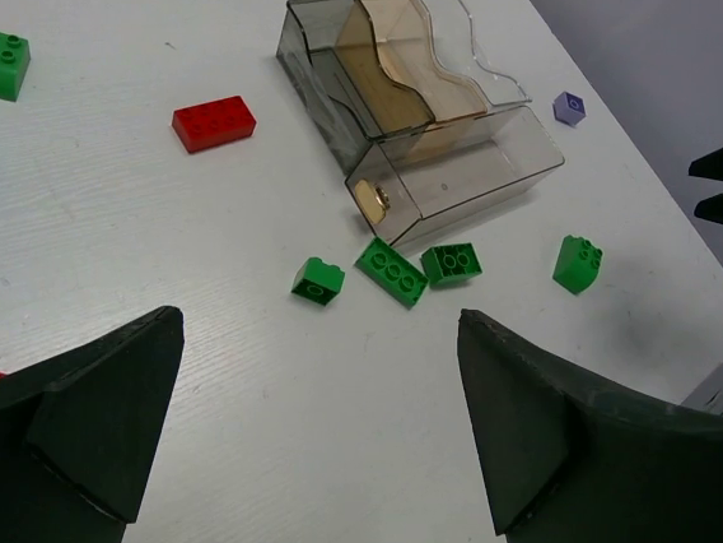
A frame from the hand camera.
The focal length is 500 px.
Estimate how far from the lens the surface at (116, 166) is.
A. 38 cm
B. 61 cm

A. 38 cm

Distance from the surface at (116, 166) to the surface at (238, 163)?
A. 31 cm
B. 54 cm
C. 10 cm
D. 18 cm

C. 10 cm

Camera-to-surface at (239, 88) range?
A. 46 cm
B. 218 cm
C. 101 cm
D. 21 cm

A. 46 cm

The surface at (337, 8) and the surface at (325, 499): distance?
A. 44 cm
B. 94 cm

A. 44 cm

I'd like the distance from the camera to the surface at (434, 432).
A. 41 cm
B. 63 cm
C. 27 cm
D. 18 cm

A. 41 cm

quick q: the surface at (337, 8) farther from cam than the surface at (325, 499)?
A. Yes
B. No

A. Yes

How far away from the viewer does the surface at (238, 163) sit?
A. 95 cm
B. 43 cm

B. 43 cm

